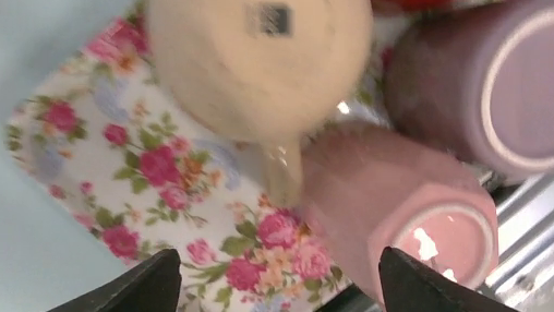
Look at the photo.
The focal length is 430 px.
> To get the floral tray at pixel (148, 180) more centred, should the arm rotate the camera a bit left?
yes
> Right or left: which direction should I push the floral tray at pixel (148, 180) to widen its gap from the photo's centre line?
left
